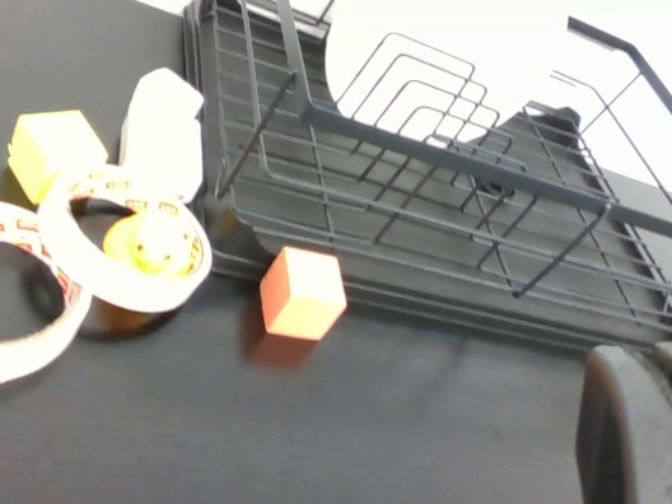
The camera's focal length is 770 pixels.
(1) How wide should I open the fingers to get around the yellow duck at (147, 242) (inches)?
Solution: 1.8 inches.
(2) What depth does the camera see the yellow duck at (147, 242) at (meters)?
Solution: 0.399 meters.
